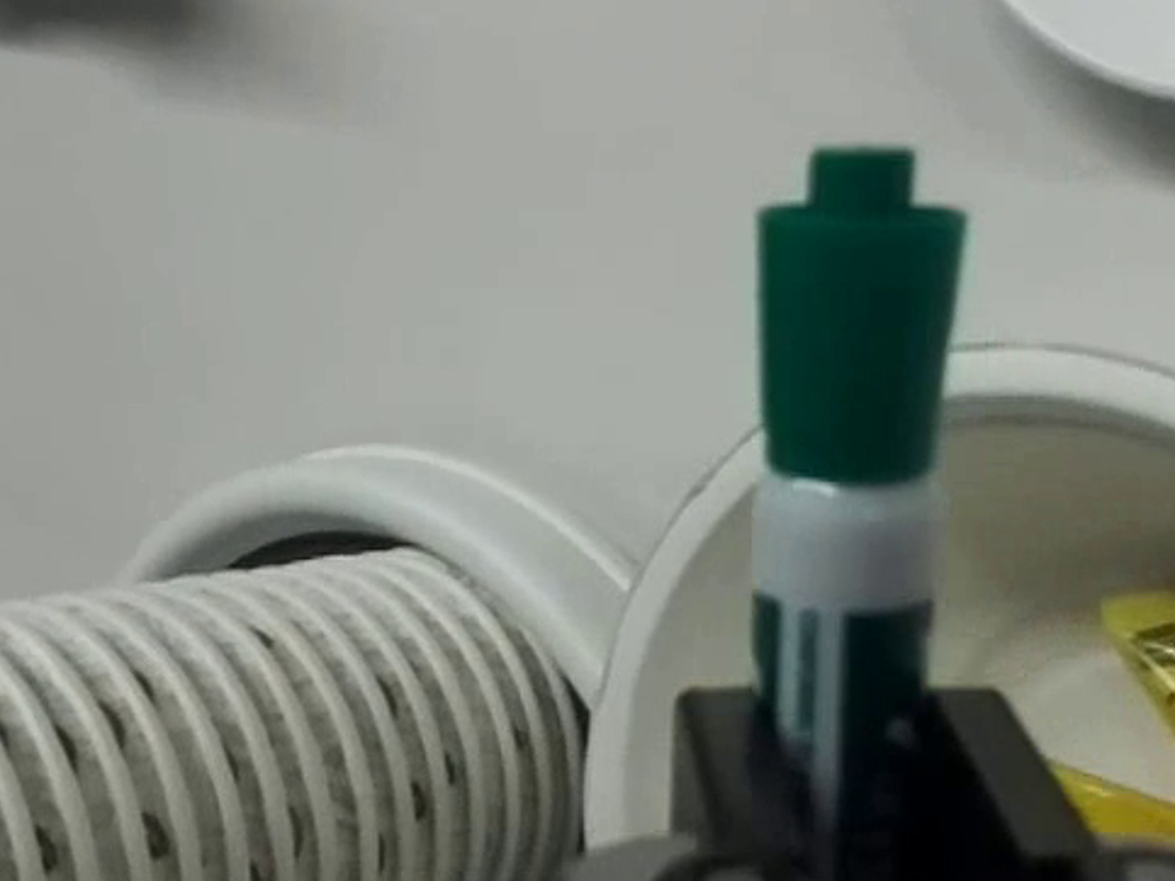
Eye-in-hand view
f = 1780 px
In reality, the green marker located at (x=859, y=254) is 0.6 inches wide.
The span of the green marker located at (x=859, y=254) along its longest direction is 2.4 inches.
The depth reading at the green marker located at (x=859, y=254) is 5.8 inches.
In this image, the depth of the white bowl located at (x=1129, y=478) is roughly 10.5 inches.
